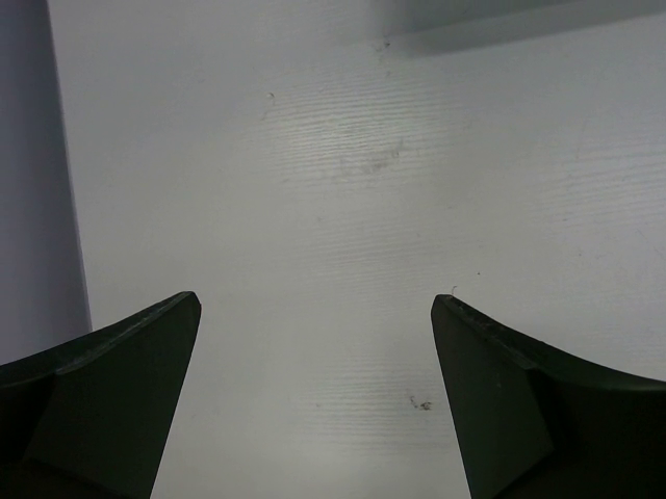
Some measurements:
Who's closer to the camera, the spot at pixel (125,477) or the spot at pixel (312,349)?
spot at pixel (125,477)
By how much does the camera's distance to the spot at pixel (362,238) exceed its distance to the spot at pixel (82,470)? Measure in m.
0.232
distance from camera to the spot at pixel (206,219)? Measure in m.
0.338
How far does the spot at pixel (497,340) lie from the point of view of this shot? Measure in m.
0.097
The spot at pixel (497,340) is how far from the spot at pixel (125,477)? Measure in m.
0.096
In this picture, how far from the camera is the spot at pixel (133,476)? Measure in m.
0.102
